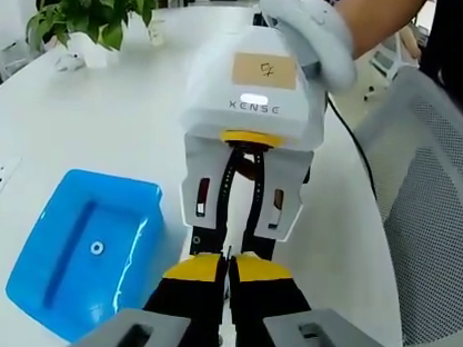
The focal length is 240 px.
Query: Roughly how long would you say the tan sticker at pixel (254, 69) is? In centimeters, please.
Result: 2.5 cm
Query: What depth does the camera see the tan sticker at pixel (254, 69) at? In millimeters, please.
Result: 88 mm
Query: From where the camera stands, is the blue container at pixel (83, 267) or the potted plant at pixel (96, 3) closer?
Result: The blue container
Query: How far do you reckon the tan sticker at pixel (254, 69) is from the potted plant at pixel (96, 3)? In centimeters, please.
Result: 57.4 cm
